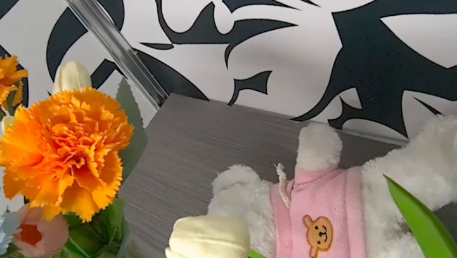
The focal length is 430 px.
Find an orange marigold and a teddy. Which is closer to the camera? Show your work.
Orange marigold: pixel (66, 137), depth ≈ 23.9 cm
Teddy: pixel (324, 222), depth ≈ 41.6 cm
Depths: 23.9 < 41.6
Answer: orange marigold
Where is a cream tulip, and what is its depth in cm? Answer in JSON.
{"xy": [210, 240], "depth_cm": 21.5}
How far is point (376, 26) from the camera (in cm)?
44.6
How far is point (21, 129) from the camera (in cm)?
23.5
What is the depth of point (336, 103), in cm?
58.3
